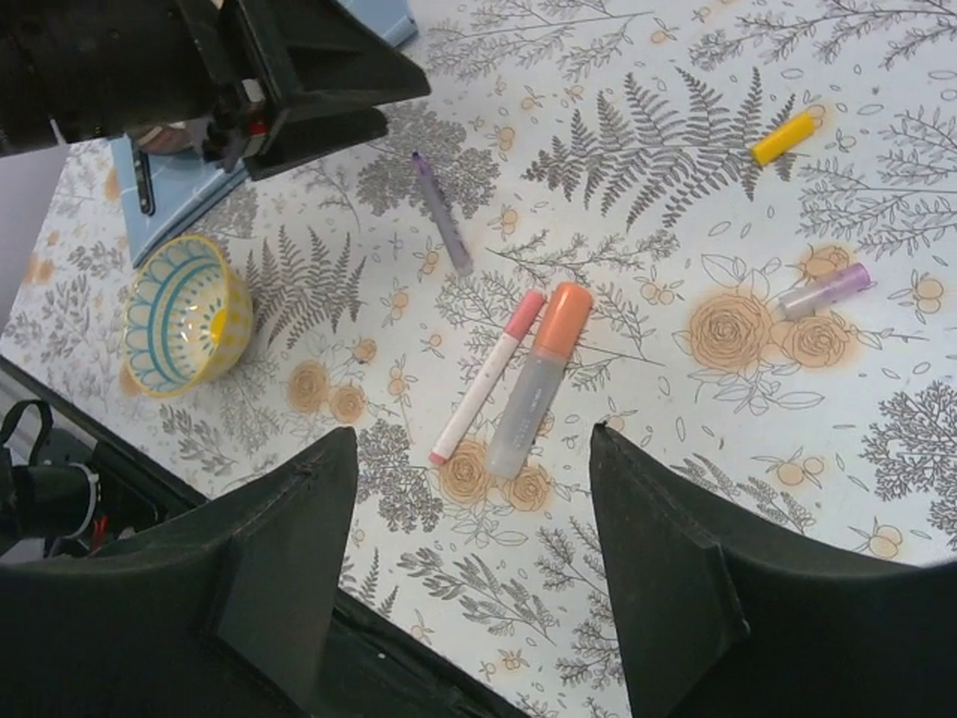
| fingertip plane to the purple pen at column 799, row 302 (m) | 0.13 |
| fingertip-to-pink cap at column 527, row 313 distance (m) | 0.21 |
| side offset from the gripper to the purple pen at column 799, row 302 (m) | right by 0.16 |
